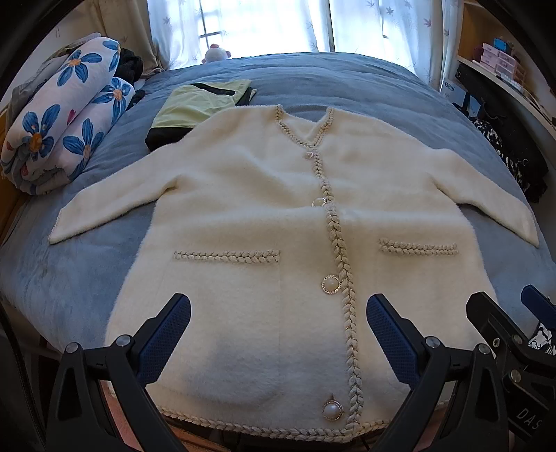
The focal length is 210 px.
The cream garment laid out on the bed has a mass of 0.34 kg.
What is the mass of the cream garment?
Its mass is 0.34 kg.
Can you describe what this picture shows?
A cream long-sleeved garment with braided trim is spread out on a bed with a blue cover, with flowered bedding and a folded green cloth nearby and black gripper parts at the bottom of the view.
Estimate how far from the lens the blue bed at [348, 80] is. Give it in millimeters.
599 millimeters
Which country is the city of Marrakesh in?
Marrakesh is in Morocco.
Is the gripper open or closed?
The gripper is open.
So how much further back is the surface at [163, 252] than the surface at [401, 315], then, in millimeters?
80 millimeters
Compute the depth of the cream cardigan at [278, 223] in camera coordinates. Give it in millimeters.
266 millimeters
